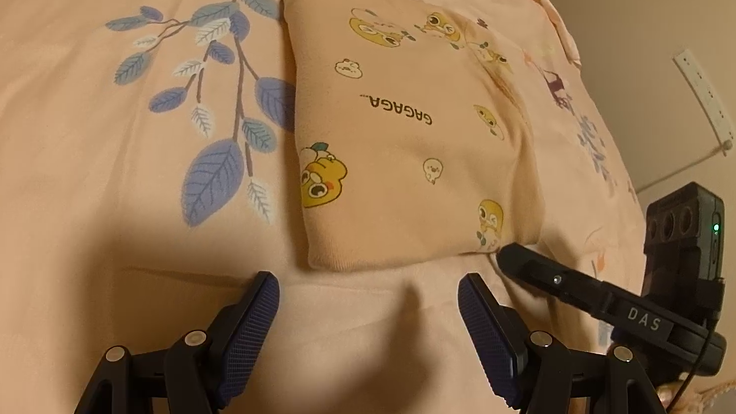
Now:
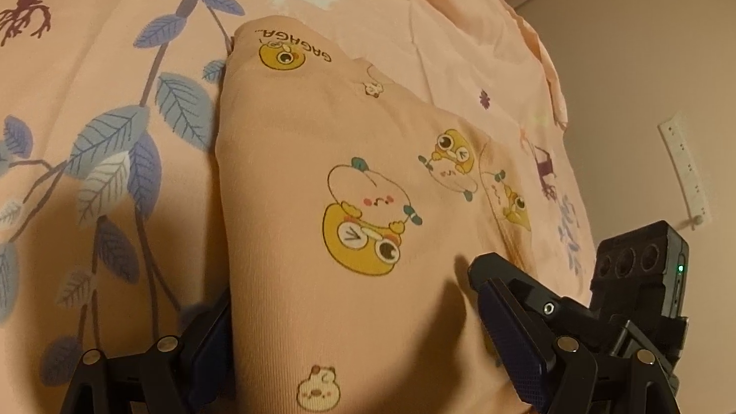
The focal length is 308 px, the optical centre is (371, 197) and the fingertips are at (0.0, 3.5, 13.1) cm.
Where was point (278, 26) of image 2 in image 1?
out of view
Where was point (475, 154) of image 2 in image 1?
[460, 30]
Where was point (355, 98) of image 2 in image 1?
out of view
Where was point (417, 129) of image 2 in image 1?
[409, 11]
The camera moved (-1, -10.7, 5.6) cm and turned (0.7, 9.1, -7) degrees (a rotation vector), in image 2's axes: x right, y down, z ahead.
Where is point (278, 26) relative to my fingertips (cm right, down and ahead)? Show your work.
In image 1: out of view, so can't triangulate
Depth by eye ≈ 12.0 cm
Right of the camera ≈ -4.3 cm
Down from the camera ≈ -7.8 cm
From the fingertips = (right, down, depth) - fingertips = (-4.3, -7.8, 12.0) - (0.0, 3.5, 13.1) = (-4.3, -11.3, -1.1) cm
Is that point where the fingertips would close? no
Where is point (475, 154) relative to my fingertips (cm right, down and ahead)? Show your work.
In image 1: (460, 30)
Lens distortion: too large to triangulate
Depth by eye ≈ 18.6 cm
Right of the camera ≈ 6.6 cm
Down from the camera ≈ -2.7 cm
From the fingertips = (right, down, depth) - fingertips = (6.6, -2.7, 18.6) - (0.0, 3.5, 13.1) = (6.6, -6.2, 5.5) cm
Is that point where the fingertips would close? no
